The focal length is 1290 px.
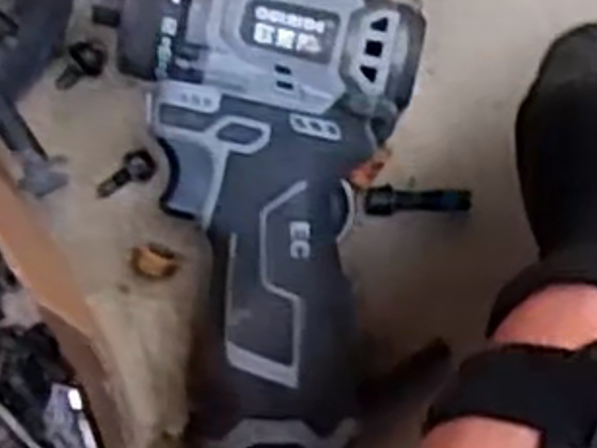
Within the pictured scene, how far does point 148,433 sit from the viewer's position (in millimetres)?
465

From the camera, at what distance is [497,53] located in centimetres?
48.3

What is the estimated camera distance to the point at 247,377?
423mm

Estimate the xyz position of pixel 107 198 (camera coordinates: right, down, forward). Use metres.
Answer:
(-0.072, -0.010, 0.484)

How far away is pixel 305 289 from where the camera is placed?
432 millimetres

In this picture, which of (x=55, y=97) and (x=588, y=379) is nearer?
(x=588, y=379)

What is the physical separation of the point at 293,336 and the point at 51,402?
0.100 metres

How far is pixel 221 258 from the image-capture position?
0.439 metres

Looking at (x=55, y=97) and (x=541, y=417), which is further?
(x=55, y=97)

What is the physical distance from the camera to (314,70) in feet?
1.410

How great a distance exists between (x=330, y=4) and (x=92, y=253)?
5.25 inches

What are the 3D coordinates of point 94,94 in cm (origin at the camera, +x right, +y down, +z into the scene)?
(-7.9, -5.0, 49.4)

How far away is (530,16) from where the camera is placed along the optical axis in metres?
0.484

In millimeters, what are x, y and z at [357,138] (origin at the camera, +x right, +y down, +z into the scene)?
(20, -29, 439)

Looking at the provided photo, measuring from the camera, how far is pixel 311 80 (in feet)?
1.414

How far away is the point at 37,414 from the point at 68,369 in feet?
0.062

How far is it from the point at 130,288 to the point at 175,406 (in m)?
0.046

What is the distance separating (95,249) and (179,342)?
0.155 ft

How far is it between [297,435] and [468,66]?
0.507 ft

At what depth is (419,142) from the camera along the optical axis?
0.478m
